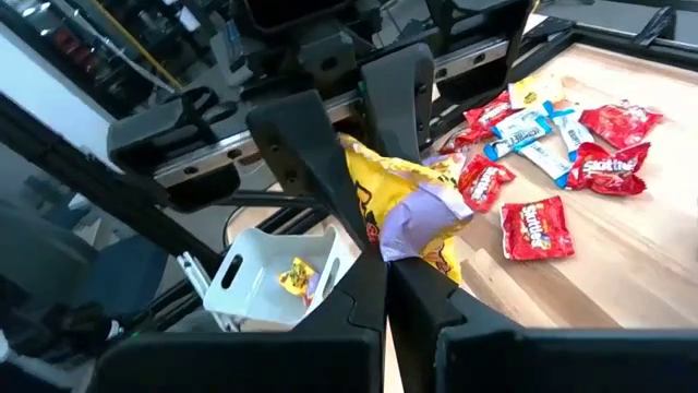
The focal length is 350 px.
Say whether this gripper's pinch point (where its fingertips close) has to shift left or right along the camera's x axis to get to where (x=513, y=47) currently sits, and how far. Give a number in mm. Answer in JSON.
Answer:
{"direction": "right", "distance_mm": 63}

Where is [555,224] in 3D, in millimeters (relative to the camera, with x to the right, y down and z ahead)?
(232, 33, 410)

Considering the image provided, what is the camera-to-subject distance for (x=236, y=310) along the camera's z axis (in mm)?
518

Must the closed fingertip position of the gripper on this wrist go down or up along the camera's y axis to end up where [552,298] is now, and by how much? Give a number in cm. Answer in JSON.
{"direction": "down", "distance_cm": 8.9}

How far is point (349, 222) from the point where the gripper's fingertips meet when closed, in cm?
2.1

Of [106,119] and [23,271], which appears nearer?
[23,271]

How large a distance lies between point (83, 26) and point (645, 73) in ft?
11.983

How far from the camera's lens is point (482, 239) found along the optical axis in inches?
17.72

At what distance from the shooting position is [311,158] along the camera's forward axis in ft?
0.436

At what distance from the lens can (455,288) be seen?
0.074 meters

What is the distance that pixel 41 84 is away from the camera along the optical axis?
2.704 meters

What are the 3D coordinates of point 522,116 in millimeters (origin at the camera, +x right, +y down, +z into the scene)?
(251, -120, 529)

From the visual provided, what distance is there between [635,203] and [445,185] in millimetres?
405

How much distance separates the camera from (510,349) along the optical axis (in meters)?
0.037

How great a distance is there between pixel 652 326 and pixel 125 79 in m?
3.752

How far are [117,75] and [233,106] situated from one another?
3.659m

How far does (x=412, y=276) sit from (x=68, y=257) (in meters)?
1.987

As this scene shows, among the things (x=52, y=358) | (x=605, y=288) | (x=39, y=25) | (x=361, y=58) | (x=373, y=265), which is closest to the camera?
(x=373, y=265)

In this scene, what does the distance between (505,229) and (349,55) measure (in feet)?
1.171

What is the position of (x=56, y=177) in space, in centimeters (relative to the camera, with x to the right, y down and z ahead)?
(-36.4, -2.3, 42.5)

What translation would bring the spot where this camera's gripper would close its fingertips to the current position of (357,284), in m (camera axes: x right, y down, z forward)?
(-0.010, 0.001, -0.033)

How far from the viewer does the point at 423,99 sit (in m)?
0.151

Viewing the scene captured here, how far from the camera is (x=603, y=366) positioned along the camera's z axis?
36 millimetres

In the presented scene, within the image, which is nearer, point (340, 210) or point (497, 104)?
point (340, 210)

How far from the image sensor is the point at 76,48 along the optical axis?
2857 millimetres

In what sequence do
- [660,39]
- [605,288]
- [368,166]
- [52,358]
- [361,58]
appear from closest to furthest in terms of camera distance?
[368,166] → [361,58] → [605,288] → [660,39] → [52,358]

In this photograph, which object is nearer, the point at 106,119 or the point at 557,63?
the point at 557,63
